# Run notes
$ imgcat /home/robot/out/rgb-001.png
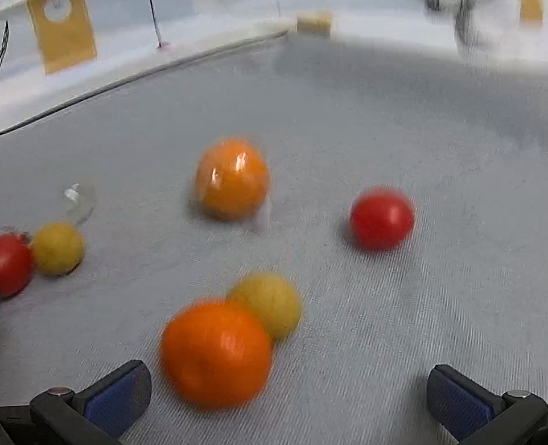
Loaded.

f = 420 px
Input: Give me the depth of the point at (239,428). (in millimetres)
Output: 127
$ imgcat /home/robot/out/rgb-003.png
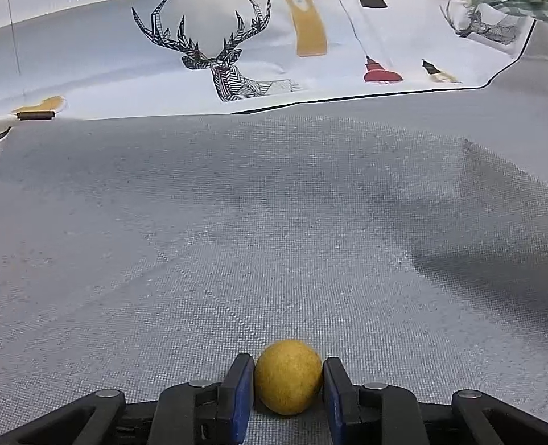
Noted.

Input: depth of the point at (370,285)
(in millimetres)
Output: 199
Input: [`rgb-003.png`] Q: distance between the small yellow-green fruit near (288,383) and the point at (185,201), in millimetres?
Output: 151
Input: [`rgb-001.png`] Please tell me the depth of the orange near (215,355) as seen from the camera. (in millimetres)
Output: 123
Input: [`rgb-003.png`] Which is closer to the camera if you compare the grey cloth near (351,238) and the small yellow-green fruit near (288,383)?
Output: small yellow-green fruit
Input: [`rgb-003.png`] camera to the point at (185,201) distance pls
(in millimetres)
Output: 249
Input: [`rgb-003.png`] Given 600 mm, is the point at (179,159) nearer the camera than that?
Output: Yes.
